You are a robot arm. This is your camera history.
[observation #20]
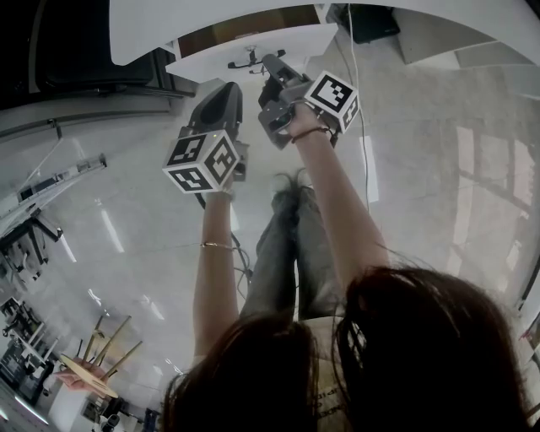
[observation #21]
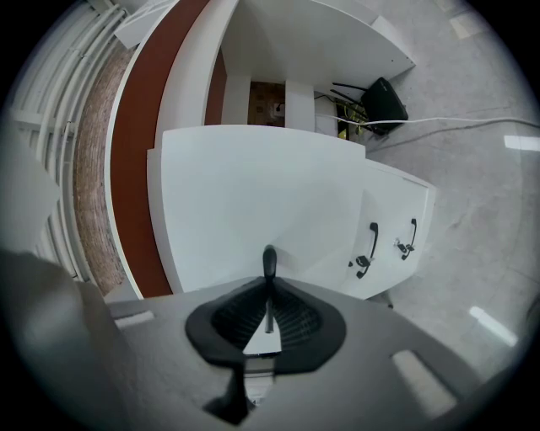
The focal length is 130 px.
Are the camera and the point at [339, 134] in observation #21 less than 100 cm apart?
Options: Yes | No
Yes

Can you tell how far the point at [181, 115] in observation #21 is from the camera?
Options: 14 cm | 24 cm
14 cm

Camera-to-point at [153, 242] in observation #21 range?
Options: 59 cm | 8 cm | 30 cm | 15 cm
15 cm

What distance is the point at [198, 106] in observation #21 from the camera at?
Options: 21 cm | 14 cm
14 cm

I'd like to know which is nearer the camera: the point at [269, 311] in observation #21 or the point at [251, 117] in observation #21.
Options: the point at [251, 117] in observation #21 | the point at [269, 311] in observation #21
the point at [269, 311] in observation #21

